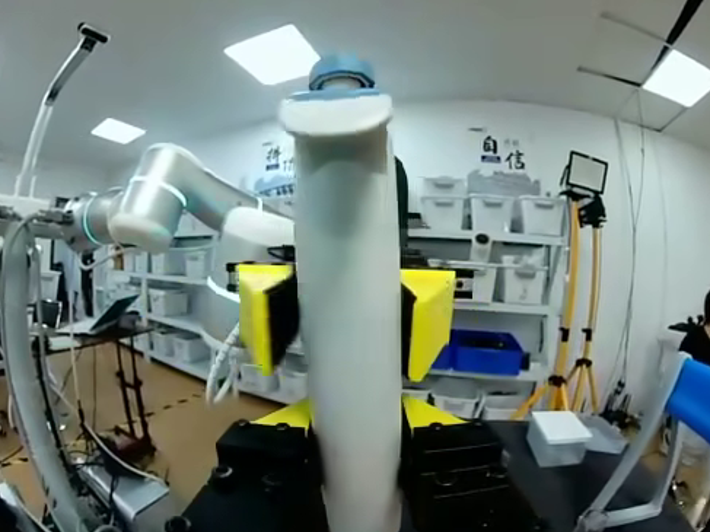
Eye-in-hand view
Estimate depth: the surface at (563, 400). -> about 1.33 m
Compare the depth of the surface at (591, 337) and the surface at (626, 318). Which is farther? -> the surface at (626, 318)
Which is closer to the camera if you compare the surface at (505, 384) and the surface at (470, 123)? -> the surface at (505, 384)
